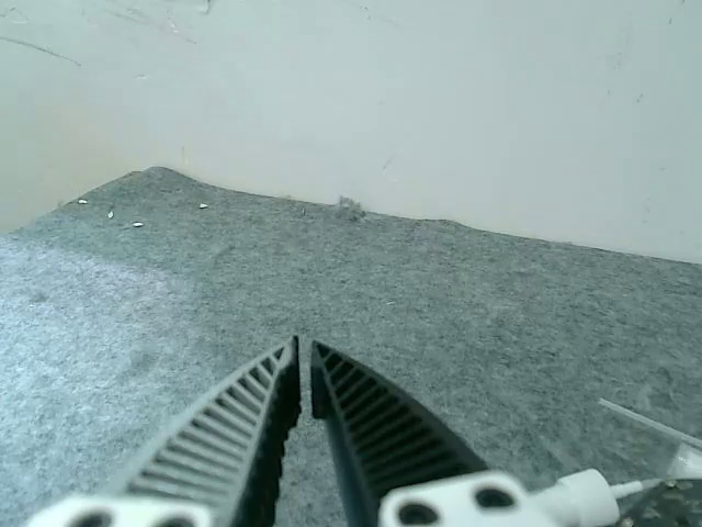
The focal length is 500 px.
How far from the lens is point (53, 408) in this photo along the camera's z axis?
1.108 feet

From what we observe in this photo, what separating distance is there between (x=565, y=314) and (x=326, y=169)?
0.28 m

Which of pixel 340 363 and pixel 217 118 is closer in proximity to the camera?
pixel 340 363

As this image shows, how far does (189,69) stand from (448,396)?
1.372 ft

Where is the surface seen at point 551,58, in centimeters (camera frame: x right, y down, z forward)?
(17.5, -16.7, 41.5)

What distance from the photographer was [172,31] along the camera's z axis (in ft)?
1.67

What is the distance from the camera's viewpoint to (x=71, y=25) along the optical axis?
0.54 metres

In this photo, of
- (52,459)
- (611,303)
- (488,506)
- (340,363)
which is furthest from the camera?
(611,303)

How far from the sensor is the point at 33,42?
56.0cm

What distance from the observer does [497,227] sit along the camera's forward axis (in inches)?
20.75

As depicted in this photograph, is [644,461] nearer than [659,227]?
Yes

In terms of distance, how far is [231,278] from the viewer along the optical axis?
0.46 m

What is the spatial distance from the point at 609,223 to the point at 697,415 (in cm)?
20.5

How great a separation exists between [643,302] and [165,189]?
1.613 ft

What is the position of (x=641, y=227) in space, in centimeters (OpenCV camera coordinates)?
(28.6, -3.1, 47.7)

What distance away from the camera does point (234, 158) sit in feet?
1.90

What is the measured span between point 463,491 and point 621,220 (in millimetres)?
485

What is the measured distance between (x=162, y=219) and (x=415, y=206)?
26.8cm

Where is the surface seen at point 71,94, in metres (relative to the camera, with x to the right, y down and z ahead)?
(-0.317, -0.195, 0.590)

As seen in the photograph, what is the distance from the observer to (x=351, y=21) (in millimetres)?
448

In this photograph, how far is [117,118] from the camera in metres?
0.59

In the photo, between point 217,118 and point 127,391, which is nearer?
point 127,391

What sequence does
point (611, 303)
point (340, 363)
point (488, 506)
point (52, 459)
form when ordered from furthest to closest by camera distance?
point (611, 303)
point (52, 459)
point (340, 363)
point (488, 506)
